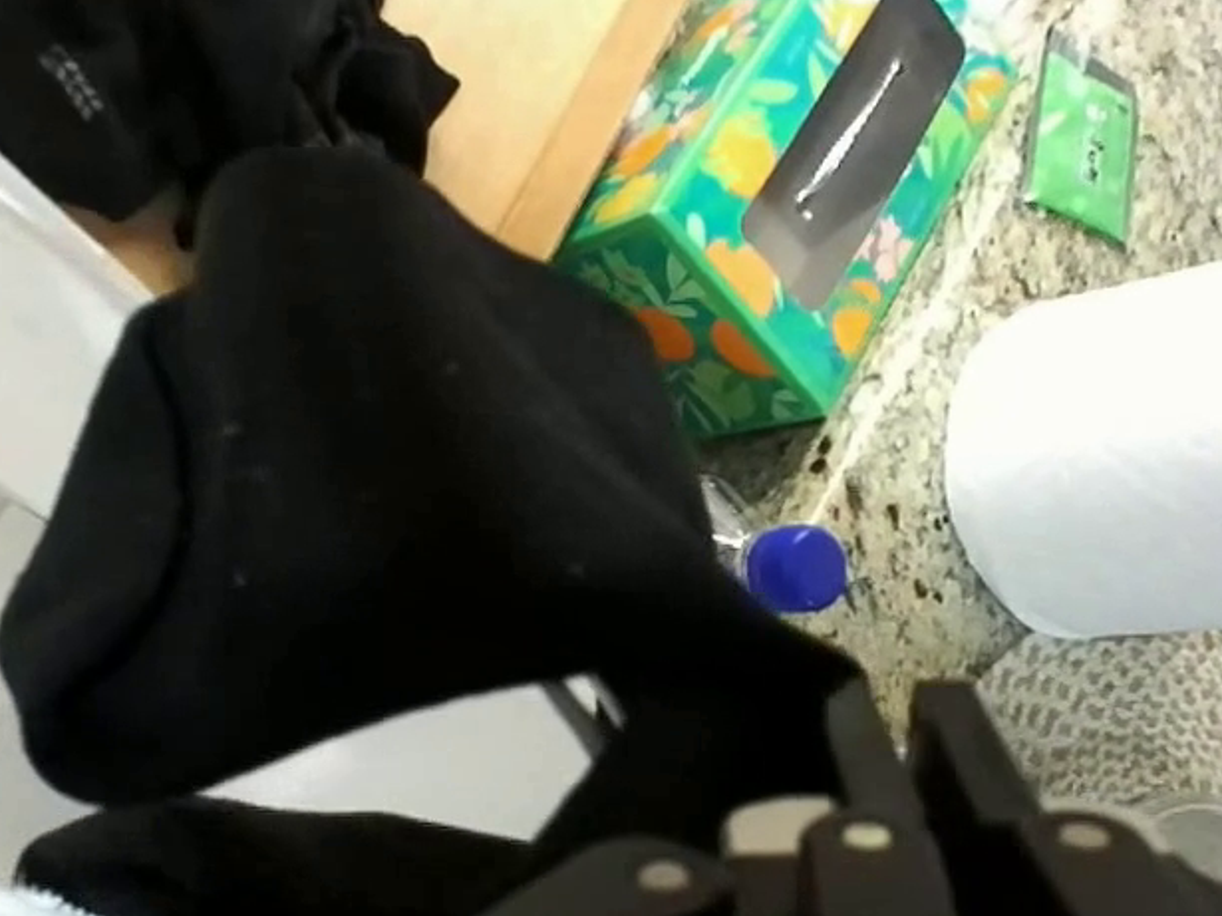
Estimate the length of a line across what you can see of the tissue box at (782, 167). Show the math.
True span ≈ 13.9 cm
Edge pixels: (644, 91), (920, 244)
Apparent span = √((920 − 644)² + (244 − 91)²) = 316 px
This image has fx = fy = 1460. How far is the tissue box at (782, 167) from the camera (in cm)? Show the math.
Depth = focal length × true span / apparent span = 1460 × 13.9 / 316 = 64.2 cm
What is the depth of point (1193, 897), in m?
0.122
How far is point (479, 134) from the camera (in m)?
0.612
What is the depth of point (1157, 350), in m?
0.562
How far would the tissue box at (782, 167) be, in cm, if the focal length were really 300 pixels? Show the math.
Depth = focal length × true span / apparent span = 300 × 13.9 / 316 = 13.2 cm
